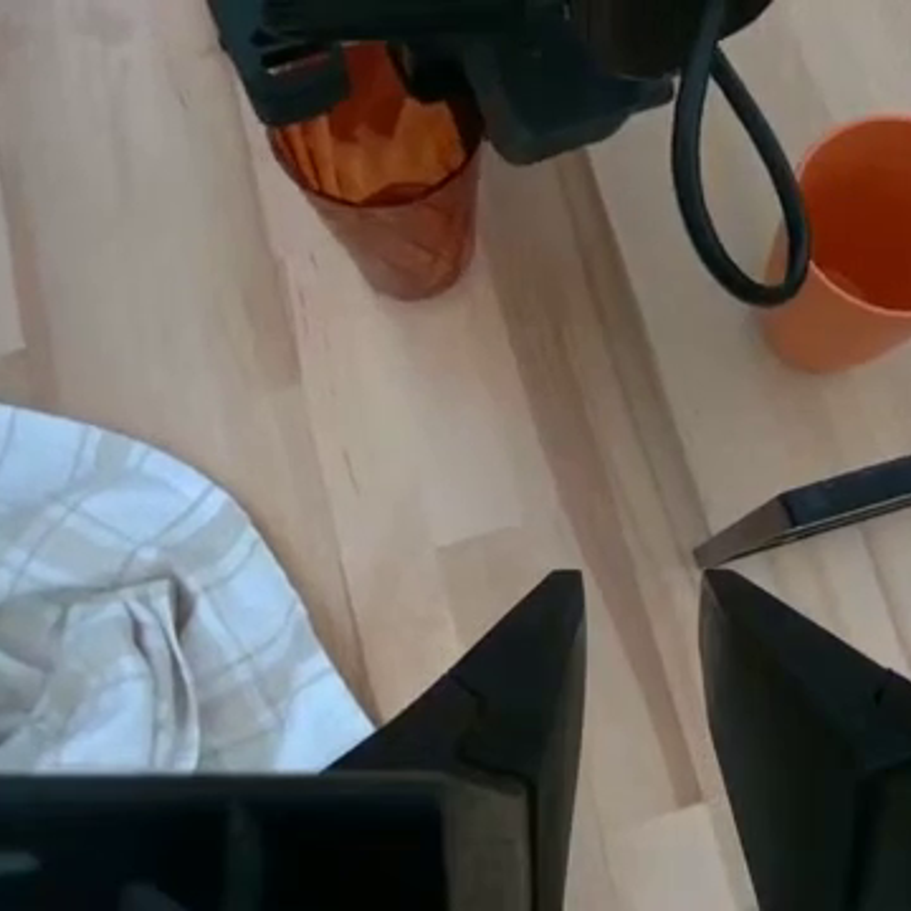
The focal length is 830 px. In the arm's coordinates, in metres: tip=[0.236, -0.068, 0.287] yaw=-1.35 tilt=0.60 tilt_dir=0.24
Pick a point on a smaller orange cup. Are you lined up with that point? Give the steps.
Smaller orange cup: pixel (904, 198)
Going straight down, the gripper lands at: (605, 651)
Error right in the image ≈ 0.117 m
Error up in the image ≈ 0.171 m
Image right, in the arm's axes = (cos(yaw), sin(yaw)) = (cos(-1.35), sin(-1.35)) = (0.219, -0.976)
Image up, in the arm's axes = (-sin(yaw), cos(yaw)) = (0.976, 0.219)
Move = error right · image right + error up · image up = 0.117 · (0.219, -0.976) + 0.171 · (0.976, 0.219) = (0.193, -0.077) m
Target = tip + move = (0.236, -0.068) + (0.193, -0.077) = (0.429, -0.145) m
Distance to move = √(0.193² + (-0.077)²) = 0.208 m
Lined up (within 0.02 m)? 0.208 ≥ 0.02, so no
